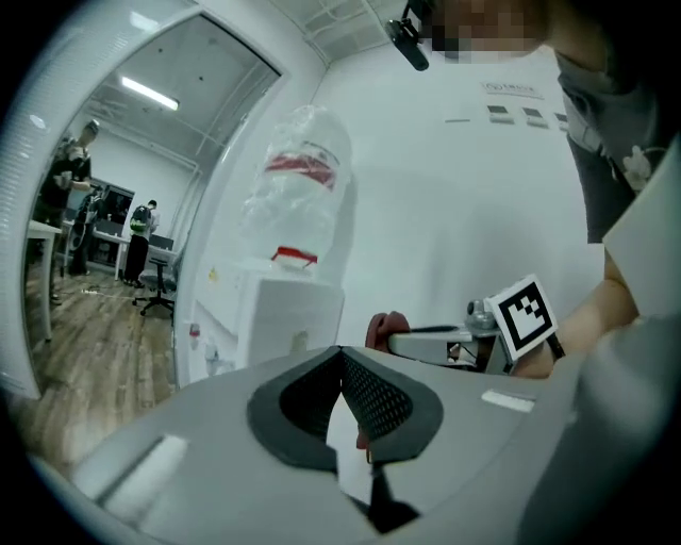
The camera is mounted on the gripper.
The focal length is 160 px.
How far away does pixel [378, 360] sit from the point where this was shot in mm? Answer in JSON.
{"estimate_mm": 87}
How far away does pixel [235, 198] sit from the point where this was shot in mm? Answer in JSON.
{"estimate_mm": 687}
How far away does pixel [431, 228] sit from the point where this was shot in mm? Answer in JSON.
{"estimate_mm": 365}
